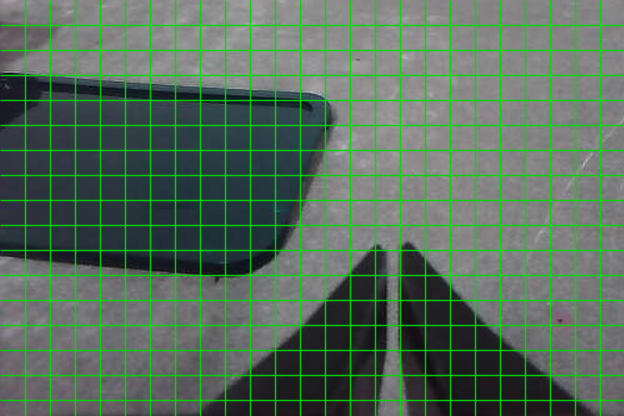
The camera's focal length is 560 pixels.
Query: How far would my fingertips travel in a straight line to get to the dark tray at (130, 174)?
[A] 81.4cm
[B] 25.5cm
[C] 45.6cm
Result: B
